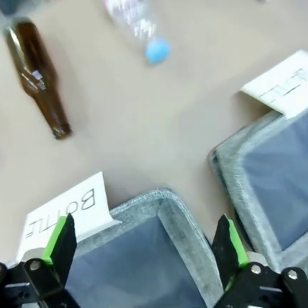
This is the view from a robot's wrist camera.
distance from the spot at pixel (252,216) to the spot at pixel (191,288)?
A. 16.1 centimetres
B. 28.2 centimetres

A

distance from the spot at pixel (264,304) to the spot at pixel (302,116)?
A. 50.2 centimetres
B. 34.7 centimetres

B

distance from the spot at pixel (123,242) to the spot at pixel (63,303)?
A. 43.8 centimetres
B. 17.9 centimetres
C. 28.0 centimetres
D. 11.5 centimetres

C

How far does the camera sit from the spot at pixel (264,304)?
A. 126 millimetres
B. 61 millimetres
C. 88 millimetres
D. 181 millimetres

C

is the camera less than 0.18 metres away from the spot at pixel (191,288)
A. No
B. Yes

A

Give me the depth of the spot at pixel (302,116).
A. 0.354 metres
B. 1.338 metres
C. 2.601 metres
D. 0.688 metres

A

